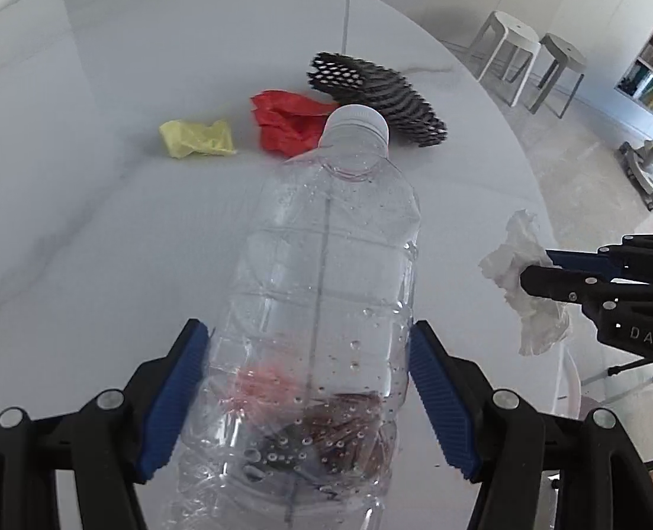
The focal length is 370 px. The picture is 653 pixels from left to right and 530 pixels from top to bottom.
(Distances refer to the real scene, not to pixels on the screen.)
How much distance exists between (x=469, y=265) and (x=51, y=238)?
36.6 centimetres

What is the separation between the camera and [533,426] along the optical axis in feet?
0.22

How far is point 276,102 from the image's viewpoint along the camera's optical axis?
0.27 metres

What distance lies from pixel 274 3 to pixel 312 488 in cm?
60.5

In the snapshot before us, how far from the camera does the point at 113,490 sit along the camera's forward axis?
4.7 centimetres

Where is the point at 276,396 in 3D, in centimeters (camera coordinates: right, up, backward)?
(-1.3, -3.6, -9.4)

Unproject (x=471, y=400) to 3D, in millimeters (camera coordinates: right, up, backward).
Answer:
(35, -33, -78)

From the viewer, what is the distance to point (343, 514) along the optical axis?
84 millimetres

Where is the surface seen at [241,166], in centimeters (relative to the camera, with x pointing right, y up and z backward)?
(-7.5, 8.7, -30.8)

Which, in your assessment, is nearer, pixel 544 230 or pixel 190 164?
pixel 190 164

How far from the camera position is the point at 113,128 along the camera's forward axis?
1.003 ft

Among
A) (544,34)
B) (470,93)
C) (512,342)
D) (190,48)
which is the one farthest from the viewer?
(544,34)

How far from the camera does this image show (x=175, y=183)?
0.950 feet

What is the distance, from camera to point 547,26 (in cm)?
157.6

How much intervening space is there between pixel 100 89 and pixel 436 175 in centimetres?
38.8

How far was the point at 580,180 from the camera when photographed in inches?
63.14

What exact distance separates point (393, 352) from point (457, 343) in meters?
0.19

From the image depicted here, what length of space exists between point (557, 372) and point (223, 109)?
0.41 meters

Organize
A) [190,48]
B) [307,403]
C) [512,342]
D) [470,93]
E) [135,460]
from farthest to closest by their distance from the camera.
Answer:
[470,93]
[190,48]
[512,342]
[307,403]
[135,460]

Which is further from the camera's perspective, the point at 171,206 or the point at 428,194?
the point at 428,194

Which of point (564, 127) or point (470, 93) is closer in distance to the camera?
point (470, 93)

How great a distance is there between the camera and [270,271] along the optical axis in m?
0.11

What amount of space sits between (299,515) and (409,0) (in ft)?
7.44
